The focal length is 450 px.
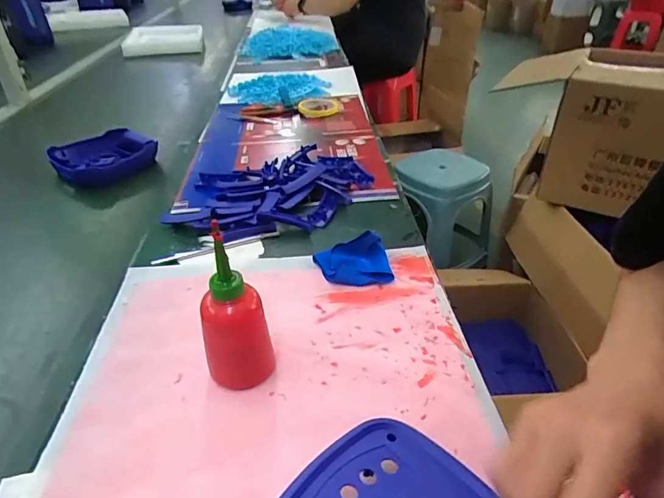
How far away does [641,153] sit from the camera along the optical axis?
1.103 m

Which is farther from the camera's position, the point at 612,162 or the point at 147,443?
the point at 612,162

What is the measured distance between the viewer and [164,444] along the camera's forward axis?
1.305ft

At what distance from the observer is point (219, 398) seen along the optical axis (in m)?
0.437

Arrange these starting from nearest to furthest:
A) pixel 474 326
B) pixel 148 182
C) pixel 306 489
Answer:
pixel 306 489
pixel 148 182
pixel 474 326

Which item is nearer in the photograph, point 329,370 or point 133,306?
point 329,370

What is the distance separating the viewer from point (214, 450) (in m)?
0.394

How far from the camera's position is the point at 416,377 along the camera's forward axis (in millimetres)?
450

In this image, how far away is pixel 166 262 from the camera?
2.051ft

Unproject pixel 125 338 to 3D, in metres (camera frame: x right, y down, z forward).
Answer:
(-0.233, 0.101, 0.514)

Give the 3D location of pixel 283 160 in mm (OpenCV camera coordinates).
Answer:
(-93, -170, 870)

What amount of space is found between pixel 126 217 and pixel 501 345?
0.970 meters

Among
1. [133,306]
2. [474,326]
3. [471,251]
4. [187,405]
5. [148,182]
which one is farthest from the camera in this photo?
[471,251]

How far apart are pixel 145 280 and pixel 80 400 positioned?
186 millimetres

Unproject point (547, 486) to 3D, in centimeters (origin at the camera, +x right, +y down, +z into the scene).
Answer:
(11.0, 12.1, 23.2)

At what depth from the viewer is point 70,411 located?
428mm

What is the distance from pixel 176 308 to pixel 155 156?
492mm

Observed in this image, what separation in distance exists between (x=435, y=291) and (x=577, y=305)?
1132mm

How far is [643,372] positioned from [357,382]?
0.245 meters

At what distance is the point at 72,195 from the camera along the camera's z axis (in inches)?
32.09

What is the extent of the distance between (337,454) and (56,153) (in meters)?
0.860

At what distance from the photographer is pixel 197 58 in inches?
72.96

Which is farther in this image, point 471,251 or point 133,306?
point 471,251
